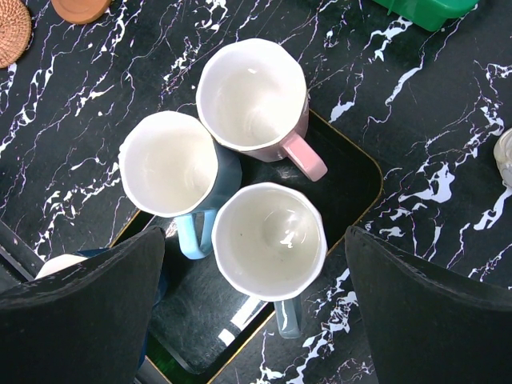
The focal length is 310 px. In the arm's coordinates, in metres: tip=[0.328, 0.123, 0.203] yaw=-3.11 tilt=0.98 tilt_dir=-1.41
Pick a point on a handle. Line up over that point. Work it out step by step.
Handle: at (299, 151)
Spot straight below the gripper: (291, 230)
Gap right in the picture ≈ 0.016 m
Gap up in the picture ≈ 0.059 m
Picture right, in the arm's axes = (cos(yaw), sin(yaw)) = (cos(-3.11), sin(-3.11)) = (-1.000, -0.032)
Picture up, in the arm's axes = (-sin(yaw), cos(yaw)) = (0.032, -1.000)
Move = gap right × picture right + gap up × picture up = 0.016 × (-1.000, -0.032) + 0.059 × (0.032, -1.000) = (-0.014, -0.060) m
Target = tip + move = (0.328, 0.123) + (-0.014, -0.060) = (0.314, 0.063) m
Length of the move = √((-0.014)² + (-0.060)²) = 0.062 m
Lined up already (within 0.02 m)? 0.062 ≥ 0.02, so no
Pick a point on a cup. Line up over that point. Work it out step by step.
Cup: at (251, 96)
Spot straight below the gripper: (291, 230)
Gap right in the picture ≈ -0.031 m
Gap up in the picture ≈ 0.127 m
Picture right, in the arm's axes = (cos(yaw), sin(yaw)) = (cos(-3.11), sin(-3.11)) = (-1.000, -0.032)
Picture up, in the arm's axes = (-sin(yaw), cos(yaw)) = (0.032, -1.000)
Move = gap right × picture right + gap up × picture up = -0.031 × (-1.000, -0.032) + 0.127 × (0.032, -1.000) = (0.035, -0.126) m
Target = tip + move = (0.328, 0.123) + (0.035, -0.126) = (0.363, -0.003) m
Length of the move = √(0.035² + (-0.126)²) = 0.131 m
Lined up already (within 0.02 m)? 0.131 ≥ 0.02, so no
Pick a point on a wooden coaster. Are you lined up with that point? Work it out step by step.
Wooden coaster: at (75, 11)
Spot straight below the gripper: (291, 230)
Gap right in the picture ≈ -0.267 m
Gap up in the picture ≈ 0.279 m
Picture right, in the arm's axes = (cos(yaw), sin(yaw)) = (cos(-3.11), sin(-3.11)) = (-1.000, -0.032)
Picture up, in the arm's axes = (-sin(yaw), cos(yaw)) = (0.032, -1.000)
Move = gap right × picture right + gap up × picture up = -0.267 × (-1.000, -0.032) + 0.279 × (0.032, -1.000) = (0.276, -0.270) m
Target = tip + move = (0.328, 0.123) + (0.276, -0.270) = (0.604, -0.147) m
Length of the move = √(0.276² + (-0.270)²) = 0.386 m
Lined up (within 0.02 m)? 0.386 ≥ 0.02, so no
